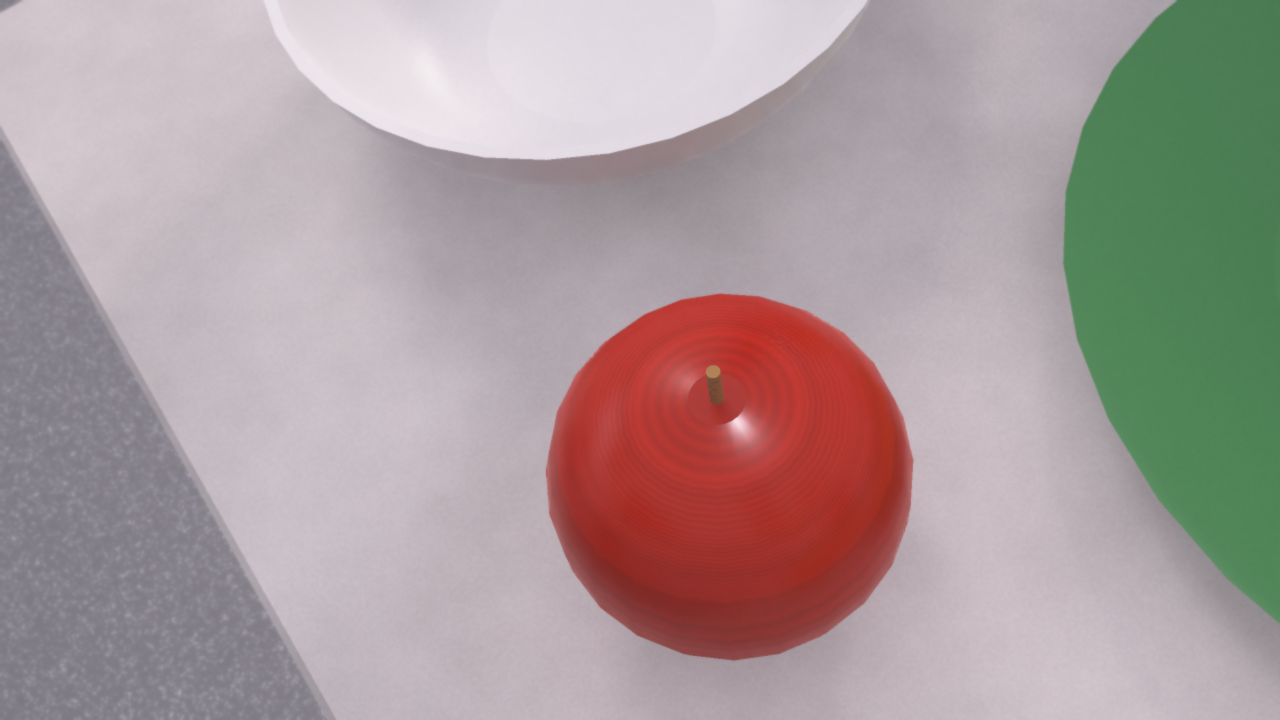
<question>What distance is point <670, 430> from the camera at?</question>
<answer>22.9 cm.</answer>
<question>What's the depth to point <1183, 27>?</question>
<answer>32.3 cm.</answer>
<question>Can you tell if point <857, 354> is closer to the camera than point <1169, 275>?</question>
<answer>Yes.</answer>
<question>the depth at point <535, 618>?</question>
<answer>28.4 cm.</answer>
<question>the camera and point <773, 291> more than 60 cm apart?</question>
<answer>No.</answer>
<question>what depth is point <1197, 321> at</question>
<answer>28.8 cm.</answer>
